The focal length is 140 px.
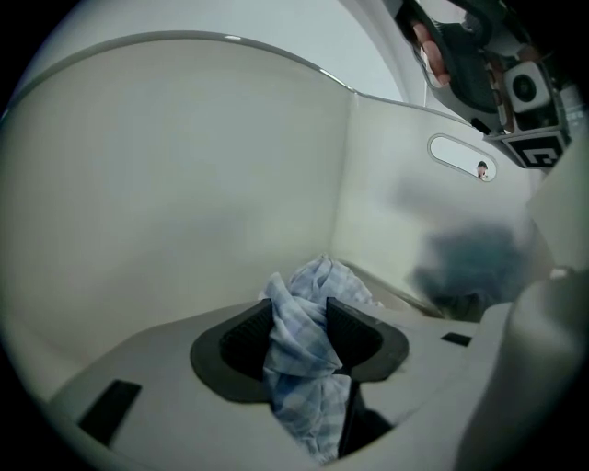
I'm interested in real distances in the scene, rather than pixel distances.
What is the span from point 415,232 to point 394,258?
0.12 meters

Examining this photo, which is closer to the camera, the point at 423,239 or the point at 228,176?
the point at 228,176

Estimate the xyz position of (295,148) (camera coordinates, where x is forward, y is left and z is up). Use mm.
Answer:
(297, 1, 201)

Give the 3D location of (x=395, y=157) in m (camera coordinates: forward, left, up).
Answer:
(0.380, -0.338, 0.261)

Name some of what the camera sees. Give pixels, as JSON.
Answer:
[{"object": "cloth", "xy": [317, 275]}]

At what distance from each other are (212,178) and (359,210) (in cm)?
45.6

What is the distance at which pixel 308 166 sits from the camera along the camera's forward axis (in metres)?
0.34

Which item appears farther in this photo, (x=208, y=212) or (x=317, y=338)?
(x=208, y=212)

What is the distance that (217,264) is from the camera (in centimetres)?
30.5

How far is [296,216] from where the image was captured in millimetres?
386

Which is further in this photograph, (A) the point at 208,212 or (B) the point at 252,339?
(A) the point at 208,212

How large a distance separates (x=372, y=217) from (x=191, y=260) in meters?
0.54

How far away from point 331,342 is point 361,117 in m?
0.56

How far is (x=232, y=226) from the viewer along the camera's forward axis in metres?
0.29

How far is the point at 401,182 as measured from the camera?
0.38 m

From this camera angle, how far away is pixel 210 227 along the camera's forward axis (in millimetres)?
265

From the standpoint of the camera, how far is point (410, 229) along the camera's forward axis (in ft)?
1.22

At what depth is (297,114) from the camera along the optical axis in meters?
0.26
